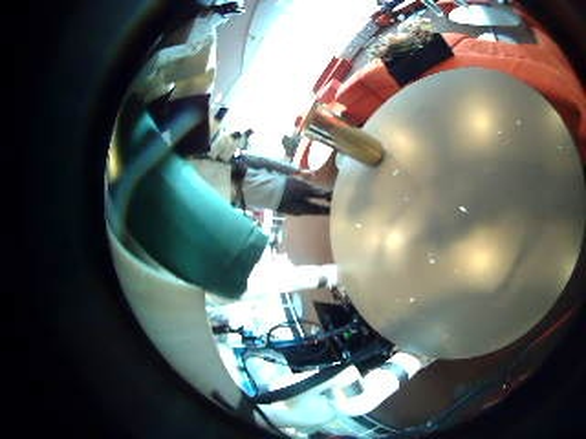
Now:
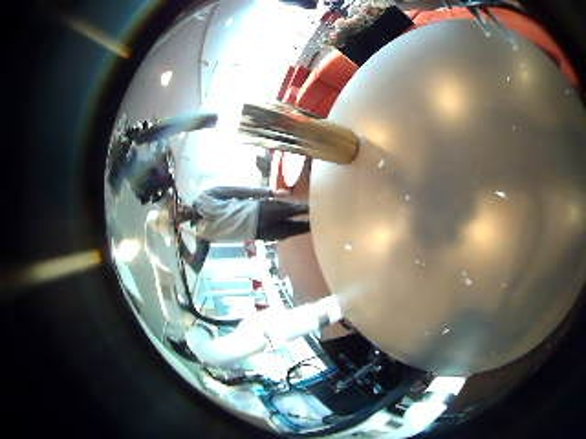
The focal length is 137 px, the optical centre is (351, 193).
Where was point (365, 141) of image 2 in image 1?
[389, 154]
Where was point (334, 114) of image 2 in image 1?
[369, 126]
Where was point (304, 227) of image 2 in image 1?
[318, 210]
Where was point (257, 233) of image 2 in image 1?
[279, 205]
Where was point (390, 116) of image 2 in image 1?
[411, 142]
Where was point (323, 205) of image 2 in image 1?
[345, 193]
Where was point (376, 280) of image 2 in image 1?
[372, 254]
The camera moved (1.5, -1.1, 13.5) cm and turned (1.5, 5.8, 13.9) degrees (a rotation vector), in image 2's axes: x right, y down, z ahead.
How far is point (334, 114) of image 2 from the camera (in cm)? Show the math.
Match in image 1: (369, 126)
Lens distortion: too large to triangulate
Depth by eye ≈ 45.1 cm
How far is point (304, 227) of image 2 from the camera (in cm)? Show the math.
Match in image 1: (318, 210)
Lens distortion: small
With the camera's turn undone = (318, 210) rotated by (-1.5, -5.8, -13.9) degrees = (309, 224)
Disparity in x = 309 − 304 = 5 px, too small to triangulate
Depth by eye ≈ 115.9 cm
